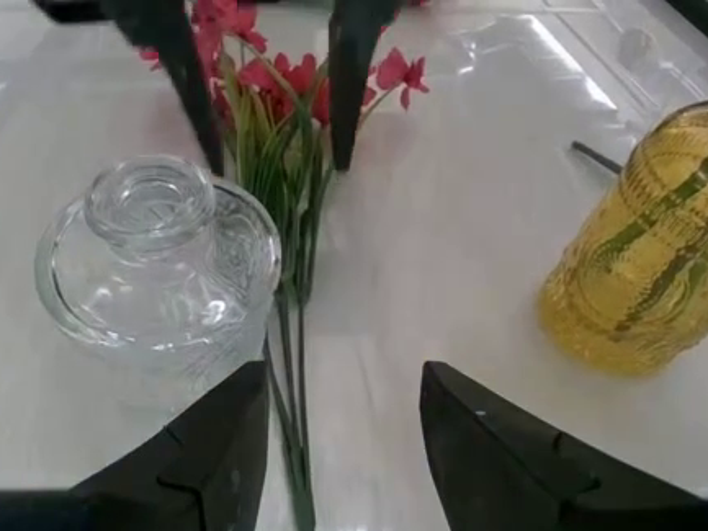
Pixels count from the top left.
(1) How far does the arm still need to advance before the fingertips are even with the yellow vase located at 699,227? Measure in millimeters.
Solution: The yellow vase located at 699,227 is 77 millimeters ahead.
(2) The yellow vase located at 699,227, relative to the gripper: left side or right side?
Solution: Right, I think.
